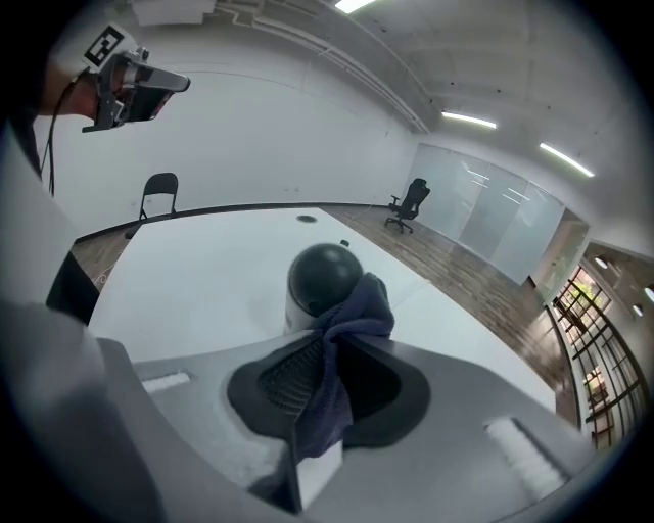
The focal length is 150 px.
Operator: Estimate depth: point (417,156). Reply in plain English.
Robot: The z-distance from the camera to point (417,156) is 11.2 feet.
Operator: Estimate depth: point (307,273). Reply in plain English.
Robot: The z-distance from the camera to point (307,273) is 0.3 feet.
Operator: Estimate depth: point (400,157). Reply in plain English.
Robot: The z-distance from the camera to point (400,157) is 11.2 feet.
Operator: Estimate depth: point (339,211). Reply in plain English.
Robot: The z-distance from the camera to point (339,211) is 10.0 feet.
